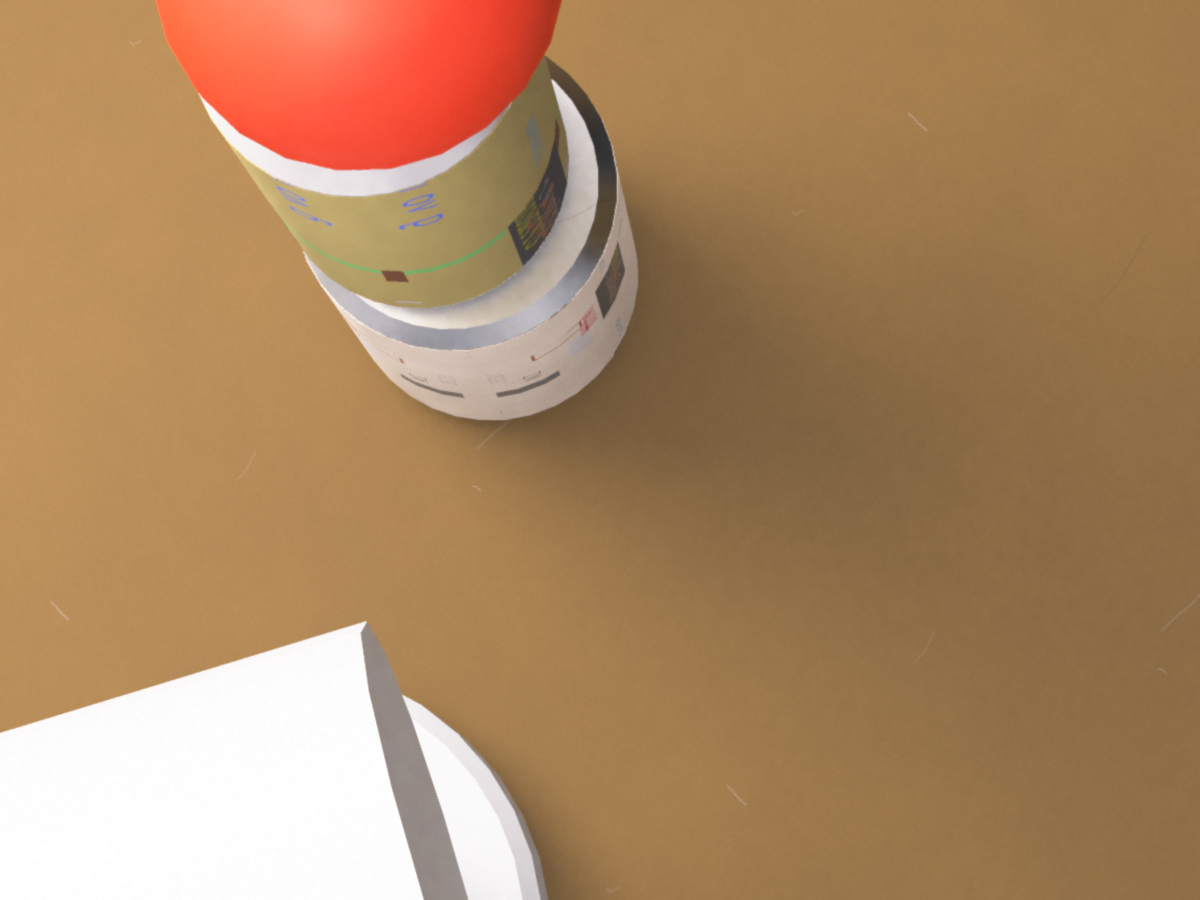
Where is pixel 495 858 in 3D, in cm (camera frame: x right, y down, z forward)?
(-2.5, 9.8, 82.8)

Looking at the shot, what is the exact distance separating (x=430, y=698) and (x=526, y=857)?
0.059 metres

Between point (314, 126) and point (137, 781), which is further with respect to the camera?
point (137, 781)

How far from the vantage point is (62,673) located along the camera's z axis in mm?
876

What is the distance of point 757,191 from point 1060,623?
0.441ft

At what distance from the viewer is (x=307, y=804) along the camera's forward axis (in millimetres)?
669

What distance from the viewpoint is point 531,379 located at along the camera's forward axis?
2.720 ft

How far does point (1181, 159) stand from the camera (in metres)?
0.879

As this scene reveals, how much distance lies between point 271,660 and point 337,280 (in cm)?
10.2

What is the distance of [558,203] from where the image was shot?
0.763 m

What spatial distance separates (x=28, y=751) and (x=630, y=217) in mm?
256

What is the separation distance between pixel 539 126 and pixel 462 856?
0.209 meters

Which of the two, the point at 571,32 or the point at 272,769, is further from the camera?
the point at 571,32

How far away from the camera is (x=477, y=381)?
817mm

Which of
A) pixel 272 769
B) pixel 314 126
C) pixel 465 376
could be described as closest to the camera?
pixel 314 126

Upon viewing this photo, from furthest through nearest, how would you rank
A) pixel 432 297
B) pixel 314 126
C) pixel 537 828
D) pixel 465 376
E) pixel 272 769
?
pixel 537 828 > pixel 465 376 > pixel 432 297 > pixel 272 769 > pixel 314 126

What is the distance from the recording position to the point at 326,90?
1.957 feet

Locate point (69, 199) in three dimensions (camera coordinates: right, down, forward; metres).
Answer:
(-0.138, -0.065, 0.895)

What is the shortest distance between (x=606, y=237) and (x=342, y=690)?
0.469 ft

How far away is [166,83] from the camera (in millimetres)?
898

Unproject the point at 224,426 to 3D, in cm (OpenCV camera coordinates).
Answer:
(-9.6, -0.6, 88.3)

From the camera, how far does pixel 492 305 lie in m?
0.772
